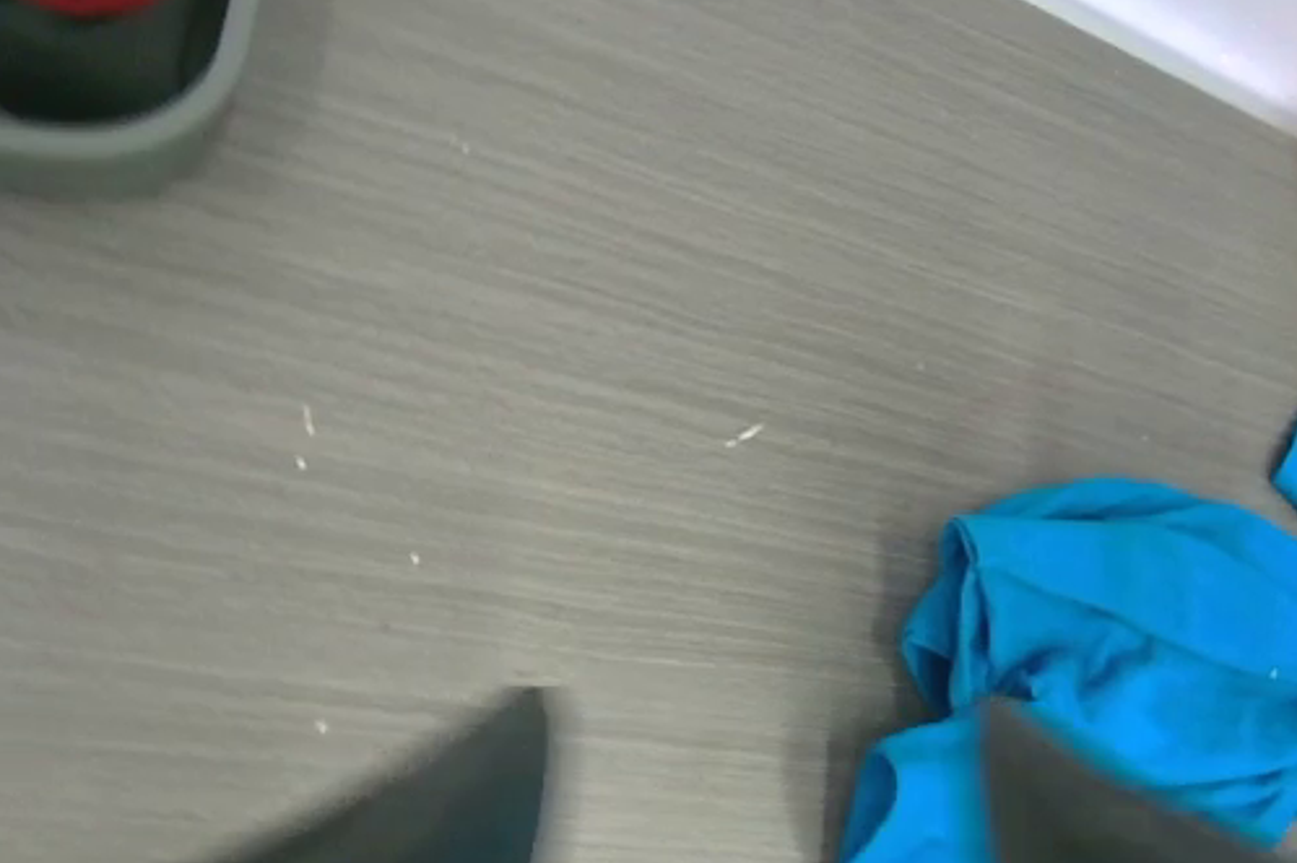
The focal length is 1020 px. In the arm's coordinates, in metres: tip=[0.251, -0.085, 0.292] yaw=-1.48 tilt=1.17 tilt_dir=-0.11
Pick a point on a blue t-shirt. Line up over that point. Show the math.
Blue t-shirt: pixel (1173, 658)
Spot straight below the gripper: (460, 793)
Offset right in the picture ~ 0.345 m
Offset up in the picture ~ 0.073 m
Picture right, in the arm's axes = (cos(yaw), sin(yaw)) = (cos(-1.48), sin(-1.48)) = (0.091, -0.996)
Picture up, in the arm's axes = (-sin(yaw), cos(yaw)) = (0.996, 0.091)
Move = offset right * picture right + offset up * picture up = 0.345 * (0.091, -0.996) + 0.073 * (0.996, 0.091) = (0.104, -0.337) m
Target = tip + move = (0.251, -0.085) + (0.104, -0.337) = (0.355, -0.422) m
Distance to move = sqrt(0.104**2 + (-0.337)**2) = 0.353 m
Lined up already (within 0.02 m)? 0.353 >= 0.02, so no
